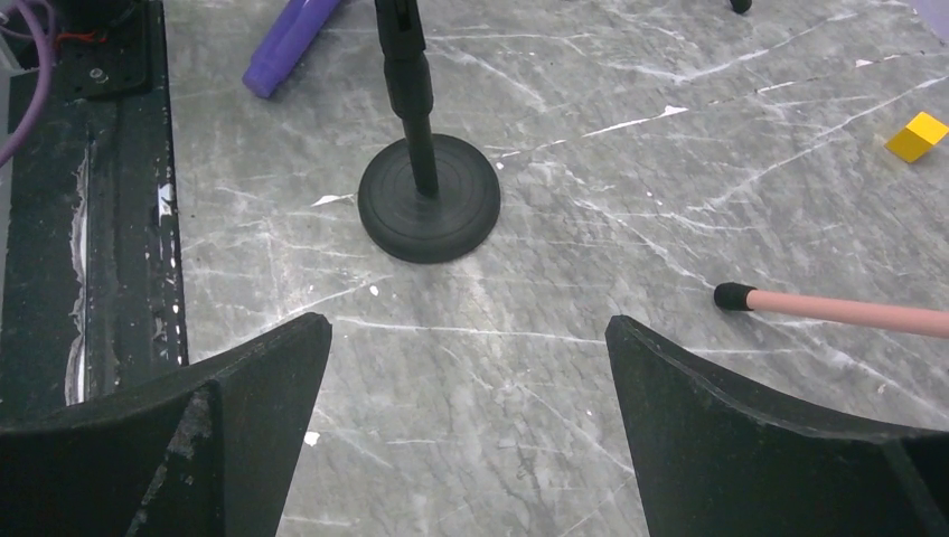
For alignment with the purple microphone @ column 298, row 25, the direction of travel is left.
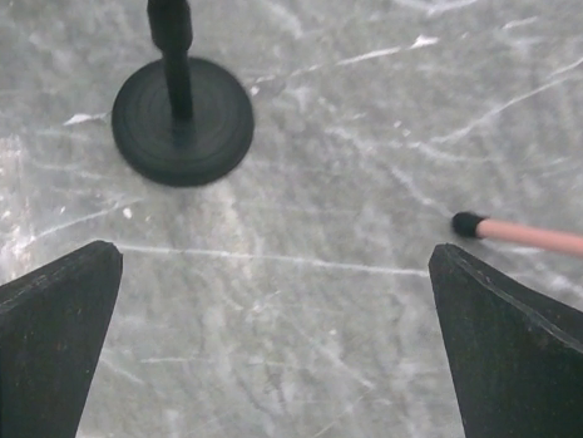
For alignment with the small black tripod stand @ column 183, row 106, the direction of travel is left.
